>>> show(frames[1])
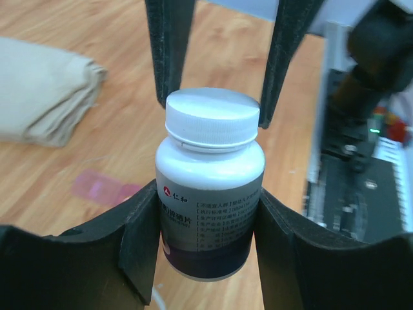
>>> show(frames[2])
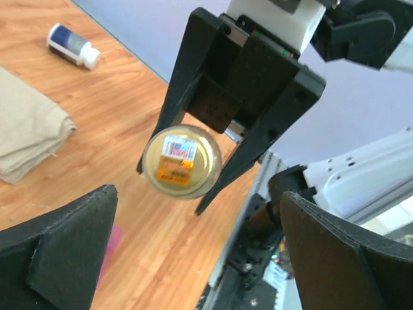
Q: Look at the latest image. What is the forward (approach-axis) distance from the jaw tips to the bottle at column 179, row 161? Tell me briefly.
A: Approx. 0.6 inches.
